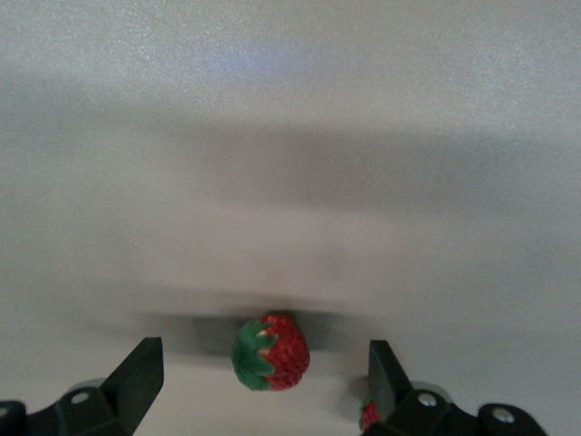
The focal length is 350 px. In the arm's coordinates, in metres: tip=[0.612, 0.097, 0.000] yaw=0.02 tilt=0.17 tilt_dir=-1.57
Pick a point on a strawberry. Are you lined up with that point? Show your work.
Strawberry: pixel (270, 359)
Spot straight below the gripper: (269, 347)
Gap right in the image: about 0.002 m
Gap up in the image: about 0.013 m (as if seen from straight overhead; perspective puts the point's pixel below the landing spot)
Image right, in the arm's axes = (cos(yaw), sin(yaw)) = (cos(0.02), sin(0.02)) = (1.000, 0.020)
Image up, in the arm's axes = (-sin(yaw), cos(yaw)) = (-0.020, 1.000)
Move = gap right * image right + gap up * image up = 0.002 * (1.000, 0.020) + 0.013 * (-0.020, 1.000) = (0.002, 0.013) m
New position = tip + move = (0.612, 0.097) + (0.002, 0.013) = (0.614, 0.110) m
Distance to move = sqrt(0.002^2 + 0.013^2) = 0.013 m
Lined up (within 0.02 m)? 0.013 < 0.02, so yes
